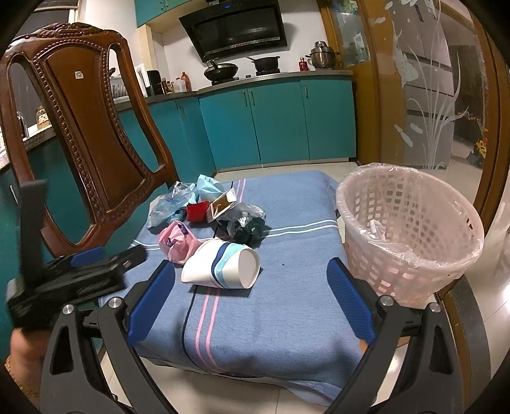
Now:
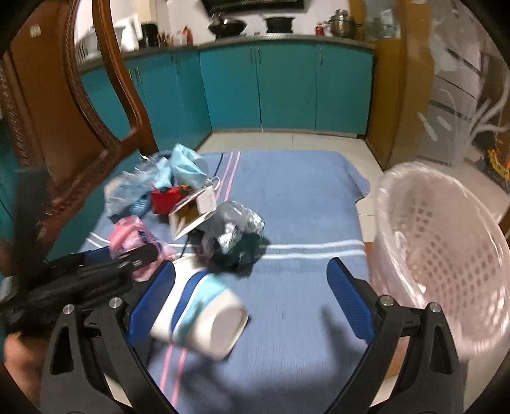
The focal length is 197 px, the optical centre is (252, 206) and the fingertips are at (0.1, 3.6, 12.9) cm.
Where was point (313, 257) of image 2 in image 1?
[300, 232]
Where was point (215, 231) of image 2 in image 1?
[235, 217]
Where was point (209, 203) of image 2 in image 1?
[233, 196]
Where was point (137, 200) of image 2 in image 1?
[172, 214]
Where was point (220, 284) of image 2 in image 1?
[241, 245]
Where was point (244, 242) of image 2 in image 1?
[253, 222]
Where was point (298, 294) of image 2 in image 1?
[292, 252]
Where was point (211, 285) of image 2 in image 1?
[235, 245]
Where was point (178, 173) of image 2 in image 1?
[203, 193]
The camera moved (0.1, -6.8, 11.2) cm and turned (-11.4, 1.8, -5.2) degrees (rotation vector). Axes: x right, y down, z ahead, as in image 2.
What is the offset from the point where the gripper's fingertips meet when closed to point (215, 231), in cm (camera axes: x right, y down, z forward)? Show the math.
Same point in image 1: (235, 217)
Lens distortion: small
Corrected for the turn = (235, 217) rotated by (11.4, -1.8, 5.2) degrees = (229, 176)
Parallax in y = 176 - 231 = -55 px
Pixels from centre = 176 - 206 = -30 px
Depth = (focal length * move down - pixels from centre * move ahead) / parallax = (197 * (-6.8) - (-30) * 11.2) / (-55) = (-1339.6 - (-336)) / (-55) = -1003.6 / (-55) = 18.2 cm
Right of the camera = (x - centre x) * depth / focal length = (215 - 252) * 18.2 / 197 = -3.4 cm
Down from the camera = (y - centre y) * depth / focal length = (231 - 206) * 18.2 / 197 = 2.3 cm
From the fingertips = (right, down, depth) - fingertips = (-3.4, 2.3, 18.2) - (0.1, 3.6, 12.9) = (-3.5, -1.3, 5.3) cm
Is that point where the fingertips would close? no
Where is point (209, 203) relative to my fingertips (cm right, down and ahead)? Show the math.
Same point in image 1: (233, 196)
Lens distortion: small
Corrected for the turn = (233, 196) rotated by (11.4, -1.8, 5.2) degrees = (229, 154)
Parallax in y = 154 - 203 = -49 px
Pixels from centre = 154 - 206 = -52 px
Depth = (focal length * move down - pixels from centre * move ahead) / parallax = (197 * (-6.8) - (-52) * 11.2) / (-49) = (-1339.6 - (-582.4)) / (-49) = -757.2 / (-49) = 15.5 cm
Right of the camera = (x - centre x) * depth / focal length = (209 - 252) * 15.5 / 197 = -3.4 cm
Down from the camera = (y - centre y) * depth / focal length = (203 - 206) * 15.5 / 197 = -0.2 cm
From the fingertips = (right, down, depth) - fingertips = (-3.4, -0.2, 15.5) - (0.1, 3.6, 12.9) = (-3.5, -3.8, 2.6) cm
Is that point where the fingertips would close? no
